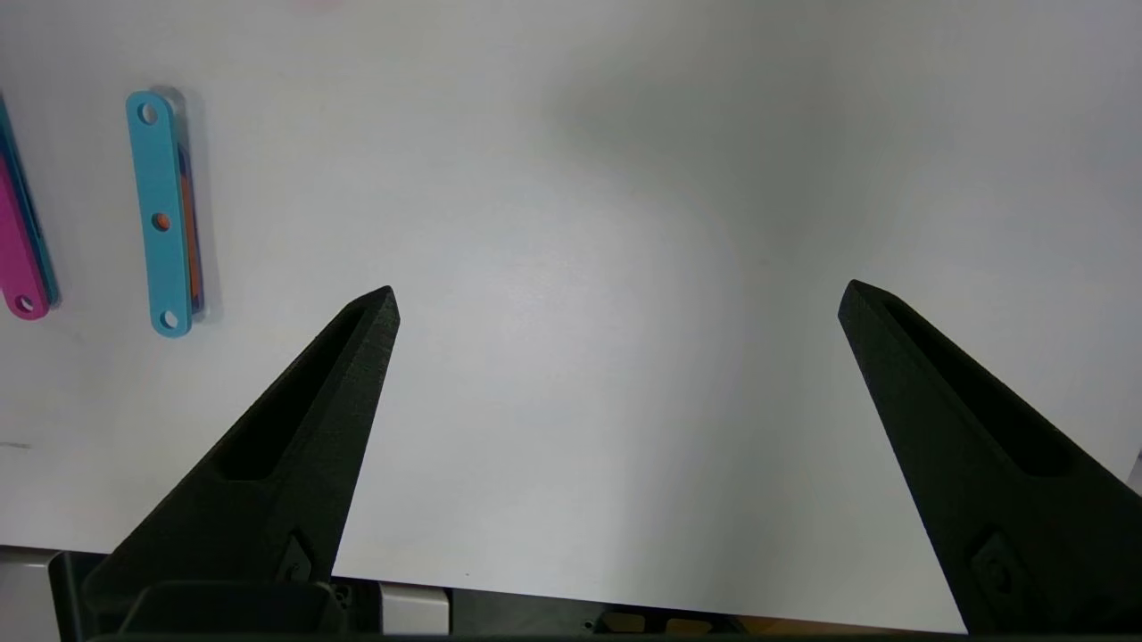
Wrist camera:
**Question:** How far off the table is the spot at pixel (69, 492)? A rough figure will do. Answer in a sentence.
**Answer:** It's 0 centimeters up.

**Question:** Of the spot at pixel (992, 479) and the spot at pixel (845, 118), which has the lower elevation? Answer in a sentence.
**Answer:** It's the spot at pixel (845, 118).

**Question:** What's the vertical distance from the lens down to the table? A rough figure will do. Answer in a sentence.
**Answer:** The camera is at 29 centimeters.

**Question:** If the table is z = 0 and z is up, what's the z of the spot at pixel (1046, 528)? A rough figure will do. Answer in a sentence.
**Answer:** Its height is 22 centimeters.

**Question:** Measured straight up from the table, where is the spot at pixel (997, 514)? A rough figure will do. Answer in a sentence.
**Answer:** It's 22 centimeters up.

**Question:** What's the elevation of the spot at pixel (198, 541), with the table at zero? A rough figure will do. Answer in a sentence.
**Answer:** Its height is 23 centimeters.

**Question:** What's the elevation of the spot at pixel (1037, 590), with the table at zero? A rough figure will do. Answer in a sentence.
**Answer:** Its height is 22 centimeters.

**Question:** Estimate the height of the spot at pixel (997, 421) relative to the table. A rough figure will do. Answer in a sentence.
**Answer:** It's 20 centimeters up.

